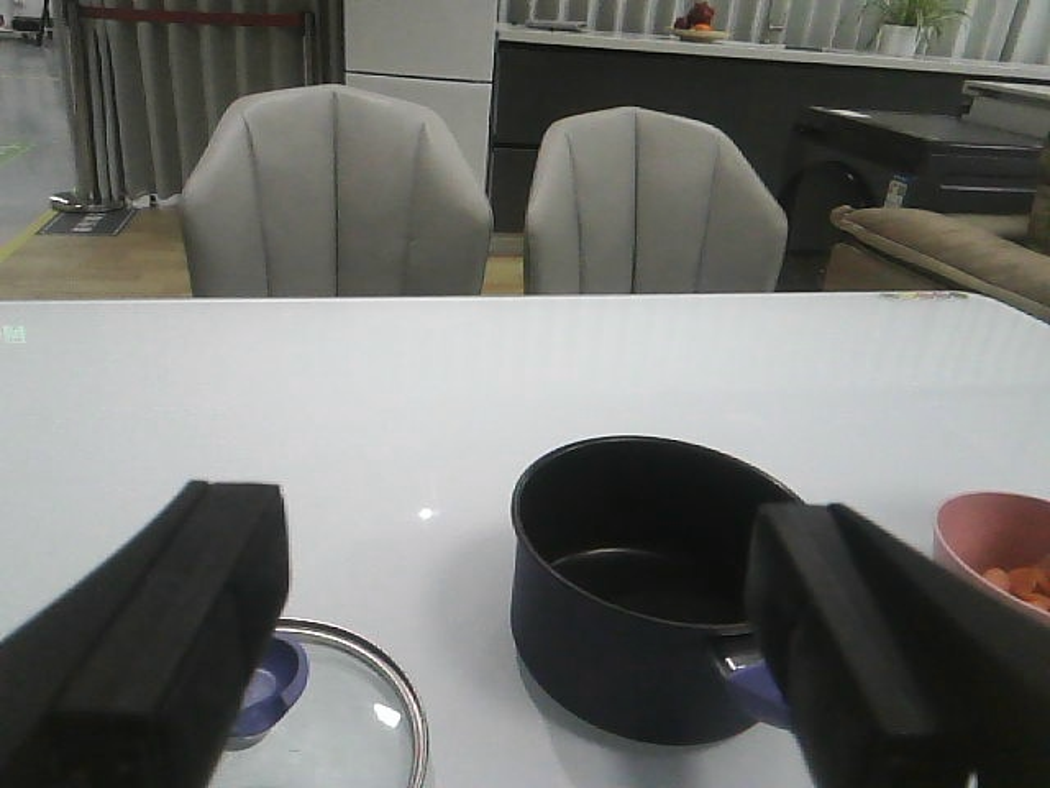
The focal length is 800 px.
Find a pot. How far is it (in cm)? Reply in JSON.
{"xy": [629, 624], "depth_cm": 36.9}
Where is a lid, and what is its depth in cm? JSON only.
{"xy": [355, 729], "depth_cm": 40.1}
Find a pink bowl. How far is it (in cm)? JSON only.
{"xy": [986, 529], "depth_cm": 54.7}
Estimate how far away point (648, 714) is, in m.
0.393
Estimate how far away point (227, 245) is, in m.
1.226
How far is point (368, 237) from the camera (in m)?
1.353
